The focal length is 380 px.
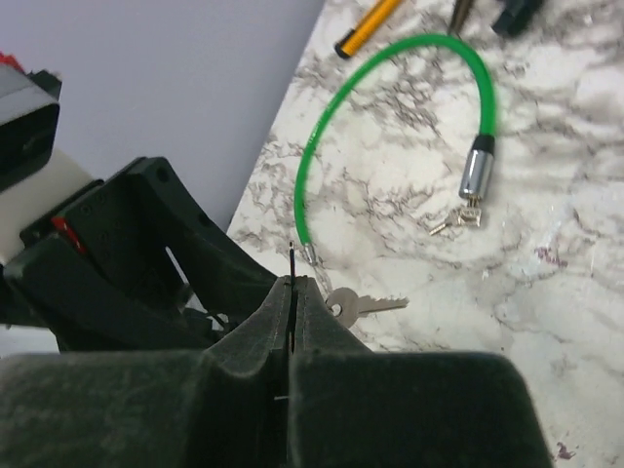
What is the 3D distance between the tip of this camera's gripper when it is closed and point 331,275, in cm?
31.6

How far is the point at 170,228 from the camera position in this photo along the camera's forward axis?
0.674 feet

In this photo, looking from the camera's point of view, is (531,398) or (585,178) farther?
(585,178)

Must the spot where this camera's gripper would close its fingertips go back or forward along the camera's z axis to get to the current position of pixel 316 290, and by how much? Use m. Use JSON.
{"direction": "back", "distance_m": 0.020}

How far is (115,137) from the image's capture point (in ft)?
2.03

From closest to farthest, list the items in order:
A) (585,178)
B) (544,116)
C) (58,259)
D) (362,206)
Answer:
(58,259), (585,178), (544,116), (362,206)

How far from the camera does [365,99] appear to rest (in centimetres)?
50.2

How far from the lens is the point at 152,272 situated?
20.9cm

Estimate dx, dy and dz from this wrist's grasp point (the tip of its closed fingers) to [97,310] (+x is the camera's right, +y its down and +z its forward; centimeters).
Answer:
(-8.2, 1.0, 0.4)

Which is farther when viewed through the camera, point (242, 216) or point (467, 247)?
point (242, 216)

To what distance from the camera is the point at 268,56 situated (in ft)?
2.29

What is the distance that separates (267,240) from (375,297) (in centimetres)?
24.5

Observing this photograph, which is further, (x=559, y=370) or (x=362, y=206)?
(x=362, y=206)

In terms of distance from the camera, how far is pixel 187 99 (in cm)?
65.5

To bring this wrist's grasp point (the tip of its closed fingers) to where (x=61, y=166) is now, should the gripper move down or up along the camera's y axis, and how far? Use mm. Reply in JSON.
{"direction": "up", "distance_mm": 53}

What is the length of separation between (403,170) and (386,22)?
235mm

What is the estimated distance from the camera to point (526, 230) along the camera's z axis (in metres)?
0.30

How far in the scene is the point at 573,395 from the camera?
250mm

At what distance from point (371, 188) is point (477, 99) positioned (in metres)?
0.14

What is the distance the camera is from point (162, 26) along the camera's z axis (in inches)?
23.59

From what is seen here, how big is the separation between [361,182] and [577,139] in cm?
22.8

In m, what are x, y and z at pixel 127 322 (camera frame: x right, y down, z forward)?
(-0.079, 0.036, 0.159)

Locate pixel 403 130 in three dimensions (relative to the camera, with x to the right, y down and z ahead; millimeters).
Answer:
(100, -122, 435)

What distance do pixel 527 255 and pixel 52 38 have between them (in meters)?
0.66

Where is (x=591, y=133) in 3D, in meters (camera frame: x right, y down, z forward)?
(0.208, -0.078, 0.284)

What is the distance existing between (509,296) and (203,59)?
60.0cm

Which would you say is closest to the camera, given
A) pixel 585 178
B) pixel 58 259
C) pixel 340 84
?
pixel 58 259
